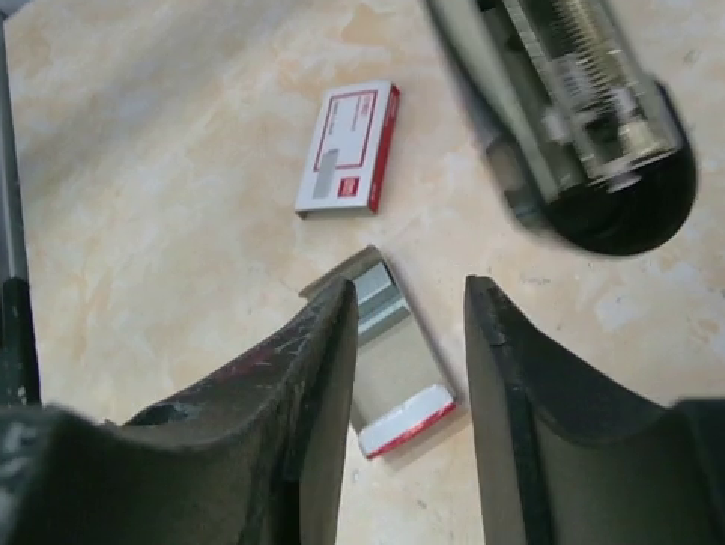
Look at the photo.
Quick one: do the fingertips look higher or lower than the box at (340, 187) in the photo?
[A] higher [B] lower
B
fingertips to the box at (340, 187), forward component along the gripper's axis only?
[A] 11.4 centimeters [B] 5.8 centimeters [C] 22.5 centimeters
A
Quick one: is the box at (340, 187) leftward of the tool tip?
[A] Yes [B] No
A
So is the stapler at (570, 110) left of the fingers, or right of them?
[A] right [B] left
A
